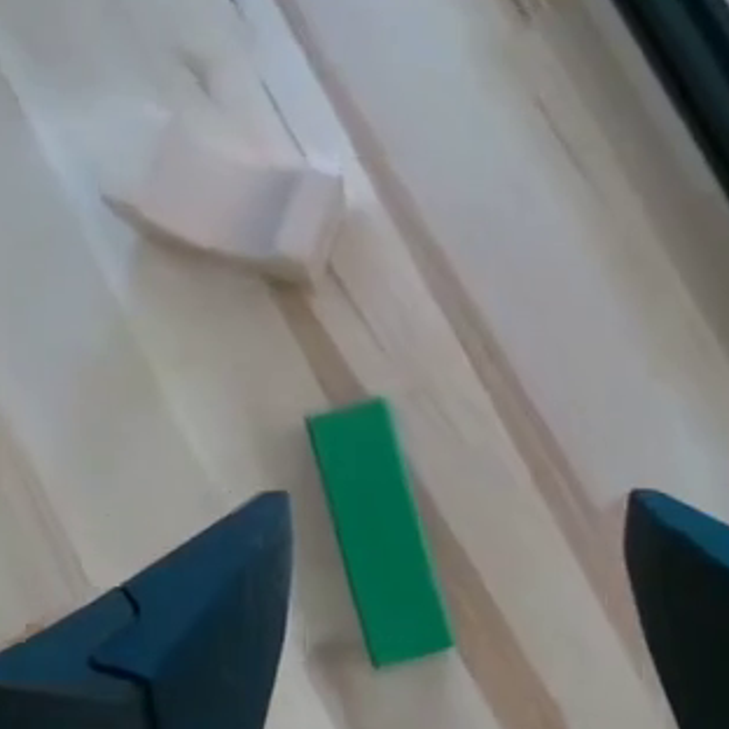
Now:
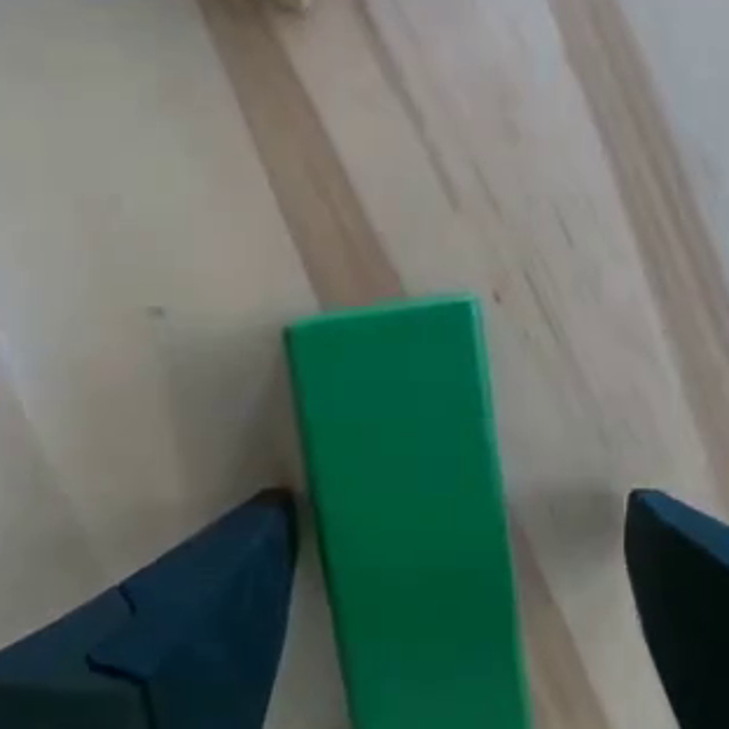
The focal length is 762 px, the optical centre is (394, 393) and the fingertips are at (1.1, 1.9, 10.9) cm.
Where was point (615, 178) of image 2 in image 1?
[460, 342]
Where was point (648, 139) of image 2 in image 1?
[471, 326]
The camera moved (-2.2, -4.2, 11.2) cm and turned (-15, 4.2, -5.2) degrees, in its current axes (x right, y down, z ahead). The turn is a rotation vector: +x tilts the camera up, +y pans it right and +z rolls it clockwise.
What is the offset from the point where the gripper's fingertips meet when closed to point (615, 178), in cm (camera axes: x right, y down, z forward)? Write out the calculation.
Same point in image 1: (460, 342)
Lens distortion: small
With the camera's turn undone = (460, 342) rotated by (15, -4.2, 5.2) degrees = (420, 138)
Parallax in x = 420 - 615 = -195 px
Pixels from centre = 420 - 394 = 26 px
Depth = (focal length × move right - pixels from centre × move ahead) / parallax = (762 × (-2.2) - 26 × 11.2) / (-195) = (-1676.4 - 291.2) / (-195) = -1967.6 / (-195) = 10.1 cm
Right of the camera = (x - centre x) × depth / focal length = (615 - 394) × 10.1 / 762 = 2.9 cm
Down from the camera = (y - centre y) × depth / focal length = (178 - 393) × 10.1 / 762 = -2.8 cm
From the fingertips = (right, down, depth) - fingertips = (2.9, -2.8, 10.1) - (1.1, 1.9, 10.9) = (1.8, -4.7, -0.8) cm
Between the fingers? no
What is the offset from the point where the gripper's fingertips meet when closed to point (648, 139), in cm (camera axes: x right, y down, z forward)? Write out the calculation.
Same point in image 1: (471, 326)
Lens distortion: small
With the camera's turn undone = (471, 326) rotated by (15, -4.2, 5.2) degrees = (433, 122)
Parallax in x = 433 - 648 = -215 px
Pixels from centre = 433 - 394 = 39 px
Depth = (focal length × move right - pixels from centre × move ahead) / parallax = (762 × (-2.2) - 39 × 11.2) / (-215) = (-1676.4 - 436.8) / (-215) = -2113.2 / (-215) = 9.8 cm
Right of the camera = (x - centre x) × depth / focal length = (648 - 394) × 9.8 / 762 = 3.3 cm
Down from the camera = (y - centre y) × depth / focal length = (139 - 393) × 9.8 / 762 = -3.3 cm
From the fingertips = (right, down, depth) - fingertips = (3.3, -3.3, 9.8) - (1.1, 1.9, 10.9) = (2.2, -5.2, -1.1) cm
Between the fingers? no
